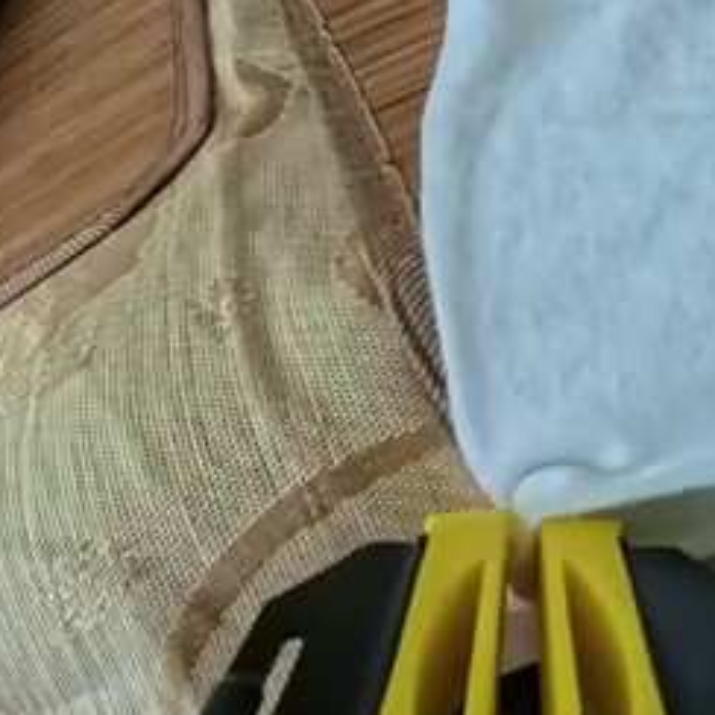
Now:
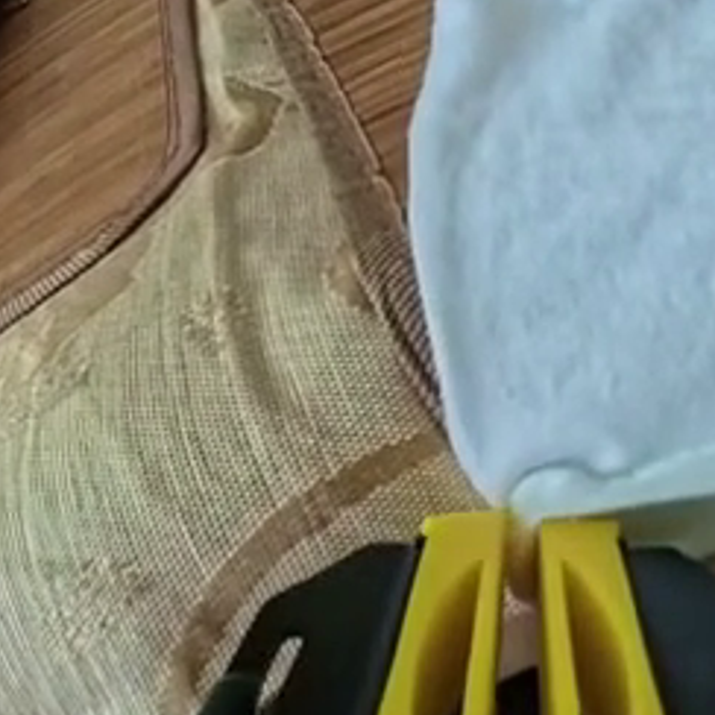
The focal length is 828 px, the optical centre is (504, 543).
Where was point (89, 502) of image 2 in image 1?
[89, 483]
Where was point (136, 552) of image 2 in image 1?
[135, 535]
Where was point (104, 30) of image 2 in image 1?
[112, 7]
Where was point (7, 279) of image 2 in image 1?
[9, 255]
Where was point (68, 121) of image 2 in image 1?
[75, 98]
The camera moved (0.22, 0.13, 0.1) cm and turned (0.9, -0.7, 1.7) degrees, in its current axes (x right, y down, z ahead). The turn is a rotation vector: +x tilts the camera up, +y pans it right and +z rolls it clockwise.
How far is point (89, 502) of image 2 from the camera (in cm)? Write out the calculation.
Match in image 1: (89, 483)
Lens distortion: too large to triangulate
Depth ≈ 18.0 cm
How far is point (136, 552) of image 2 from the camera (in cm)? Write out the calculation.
Match in image 1: (135, 535)
Lens distortion: too large to triangulate
Depth ≈ 17.6 cm
